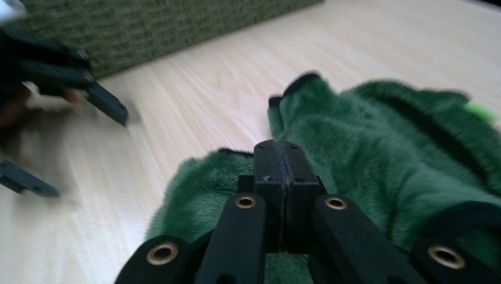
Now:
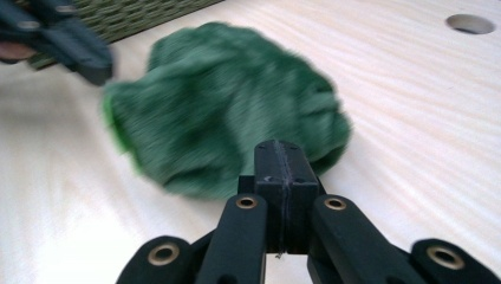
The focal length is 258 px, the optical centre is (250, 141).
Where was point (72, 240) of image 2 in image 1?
out of view
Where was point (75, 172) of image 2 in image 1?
[81, 244]
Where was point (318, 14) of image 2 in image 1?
[378, 50]
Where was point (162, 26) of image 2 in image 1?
[195, 50]
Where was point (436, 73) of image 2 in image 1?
out of view
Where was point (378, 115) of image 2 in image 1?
hidden
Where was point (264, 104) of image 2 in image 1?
hidden
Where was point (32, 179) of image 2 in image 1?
[32, 247]
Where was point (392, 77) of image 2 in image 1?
hidden
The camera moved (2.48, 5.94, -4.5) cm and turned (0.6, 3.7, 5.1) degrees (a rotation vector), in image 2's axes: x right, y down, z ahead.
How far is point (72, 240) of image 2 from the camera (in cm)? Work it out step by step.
Match in image 1: out of view, so can't triangulate
Estimated depth ≈ 18.0 cm
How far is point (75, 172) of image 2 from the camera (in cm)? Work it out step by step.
Match in image 1: (81, 244)
Lens distortion: small
Without the rotation = (81, 244) rotated by (-0.6, -3.7, -5.1) degrees = (66, 268)
Disparity in y = 268 - 172 = 96 px
Pixels from centre = 268 - 141 = 127 px
Depth = (focal length · move down - pixels from centre · move ahead) / disparity = (258 · 5.94 - 127 · (-4.5)) / 96 = (1532.52 - (-571.5)) / 96 = 2104.02 / 96 = 21.9 cm
